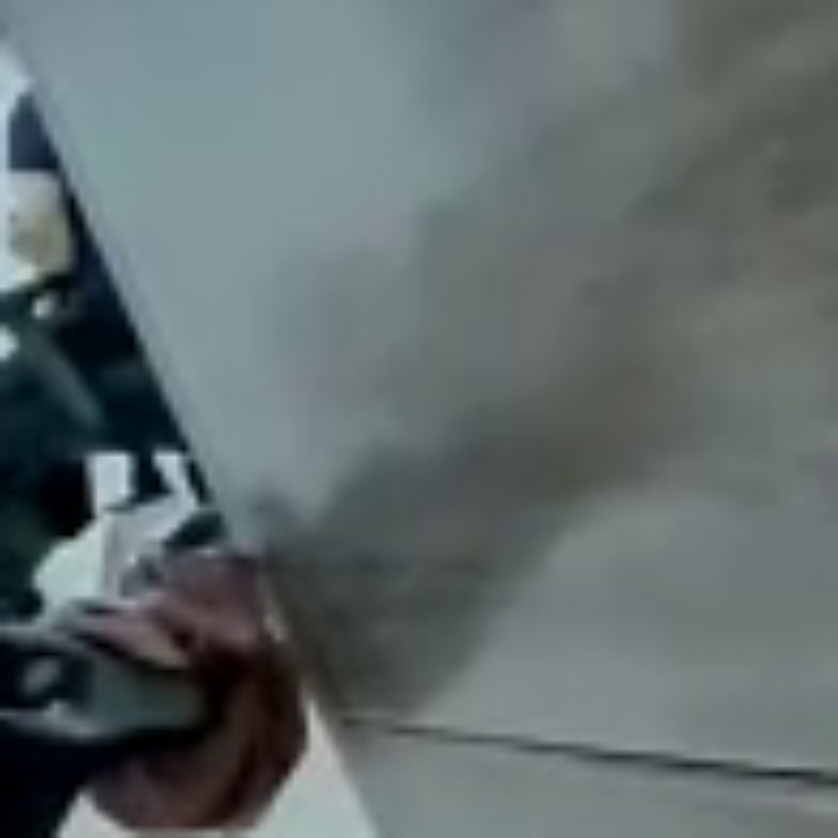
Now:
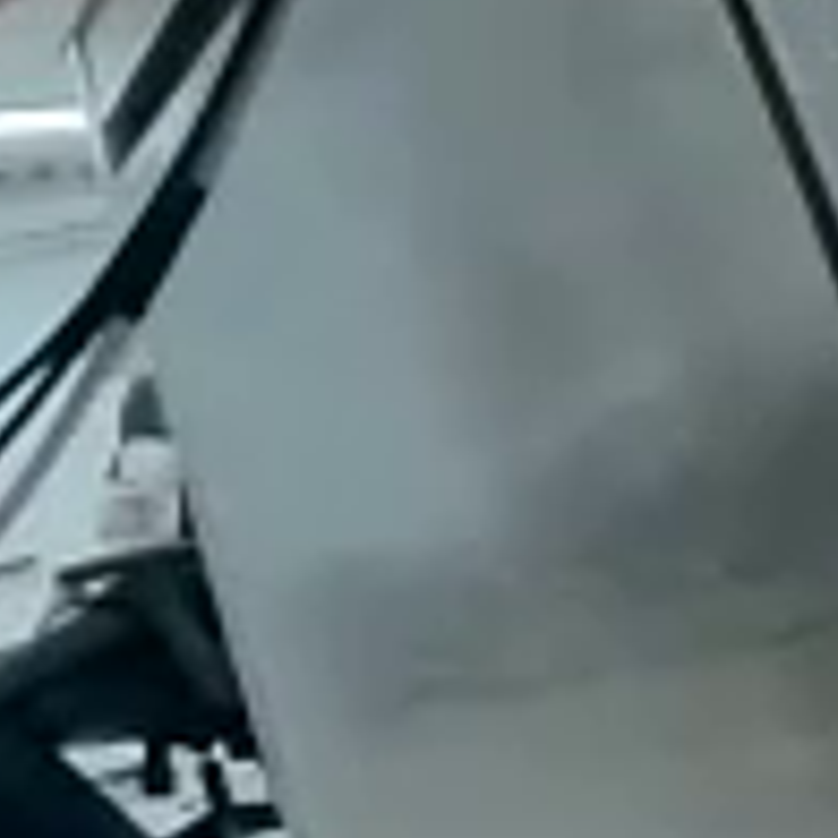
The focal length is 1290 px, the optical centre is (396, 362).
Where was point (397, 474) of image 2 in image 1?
out of view
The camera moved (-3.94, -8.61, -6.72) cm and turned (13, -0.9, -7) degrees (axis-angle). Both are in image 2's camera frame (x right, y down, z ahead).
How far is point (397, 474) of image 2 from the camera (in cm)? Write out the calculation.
In image 1: out of view, so can't triangulate
Estimated depth ≈ 45.1 cm
